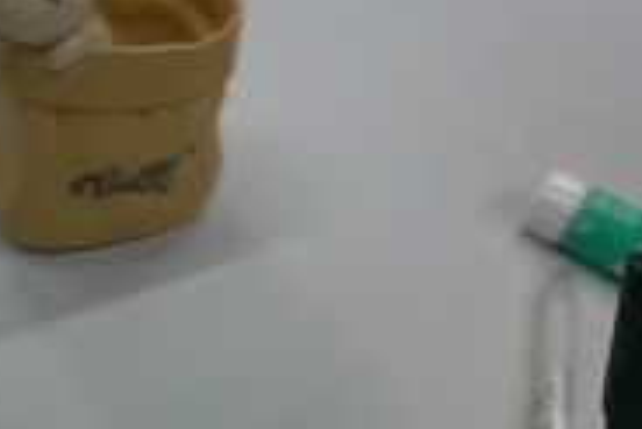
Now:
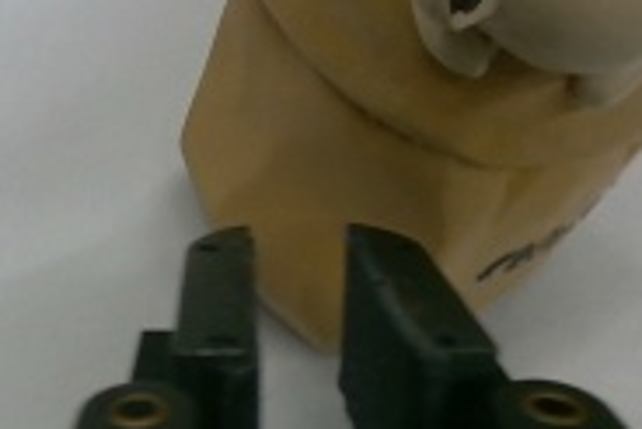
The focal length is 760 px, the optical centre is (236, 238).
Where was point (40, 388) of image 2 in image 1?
hidden
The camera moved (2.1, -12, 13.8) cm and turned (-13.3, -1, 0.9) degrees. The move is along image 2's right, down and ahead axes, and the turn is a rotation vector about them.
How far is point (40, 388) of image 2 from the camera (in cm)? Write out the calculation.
Same point in image 1: hidden, so can't triangulate
Depth ≈ 13.6 cm
